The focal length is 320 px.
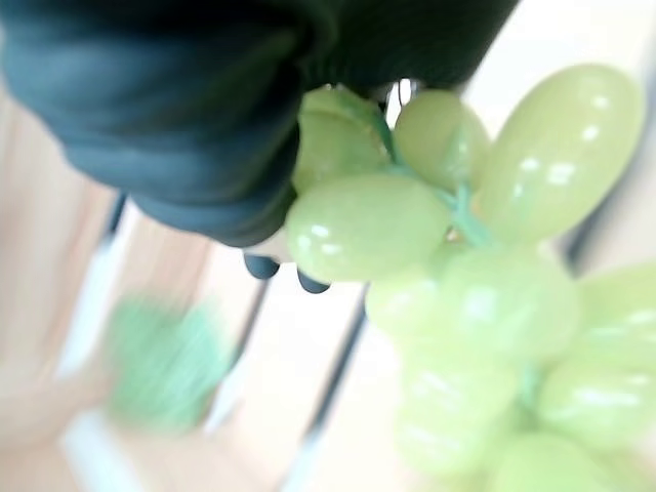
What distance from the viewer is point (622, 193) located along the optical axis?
0.412ft

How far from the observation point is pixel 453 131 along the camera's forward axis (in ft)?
0.29

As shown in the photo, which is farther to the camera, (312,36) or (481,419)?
(481,419)

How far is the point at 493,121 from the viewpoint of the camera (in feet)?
0.51

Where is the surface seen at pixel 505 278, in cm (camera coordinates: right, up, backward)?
(4.8, -0.5, -8.0)

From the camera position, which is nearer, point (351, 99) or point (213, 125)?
point (213, 125)

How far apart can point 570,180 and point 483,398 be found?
0.195ft

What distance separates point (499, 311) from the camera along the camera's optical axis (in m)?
0.08

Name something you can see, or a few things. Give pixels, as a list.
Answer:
- grapes [482,296]

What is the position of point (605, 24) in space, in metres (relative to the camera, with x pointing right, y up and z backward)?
(0.124, 0.100, -0.133)

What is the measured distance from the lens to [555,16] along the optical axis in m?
0.14

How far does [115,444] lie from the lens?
0.652ft

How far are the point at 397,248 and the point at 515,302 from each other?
31mm

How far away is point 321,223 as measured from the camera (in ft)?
0.26

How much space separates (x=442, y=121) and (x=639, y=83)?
0.11 meters

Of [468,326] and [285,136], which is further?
[468,326]

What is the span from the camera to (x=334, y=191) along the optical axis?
3.18 inches

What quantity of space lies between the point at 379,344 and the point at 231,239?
130mm
